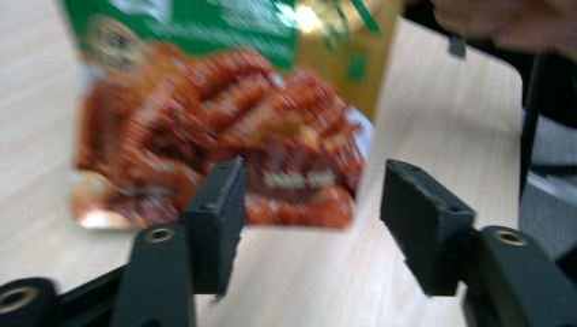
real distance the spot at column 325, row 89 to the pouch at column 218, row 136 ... 6.1 cm
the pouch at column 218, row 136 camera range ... 15.4 cm
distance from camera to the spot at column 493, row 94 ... 32.6 cm
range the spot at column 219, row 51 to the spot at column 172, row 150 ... 5.6 cm
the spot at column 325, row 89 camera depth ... 15.5 cm
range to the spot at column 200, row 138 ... 15.3 cm
